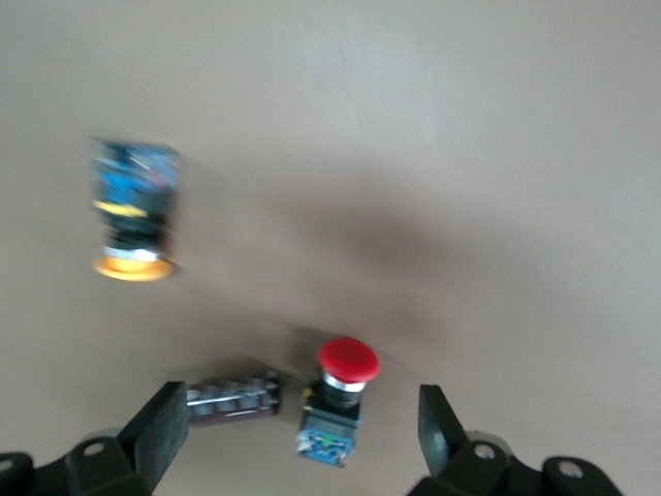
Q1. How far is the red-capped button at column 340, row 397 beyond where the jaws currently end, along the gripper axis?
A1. Roughly 8cm.

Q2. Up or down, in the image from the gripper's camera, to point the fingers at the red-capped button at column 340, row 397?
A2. Down.

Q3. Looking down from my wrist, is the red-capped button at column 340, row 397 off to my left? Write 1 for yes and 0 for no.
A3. 0

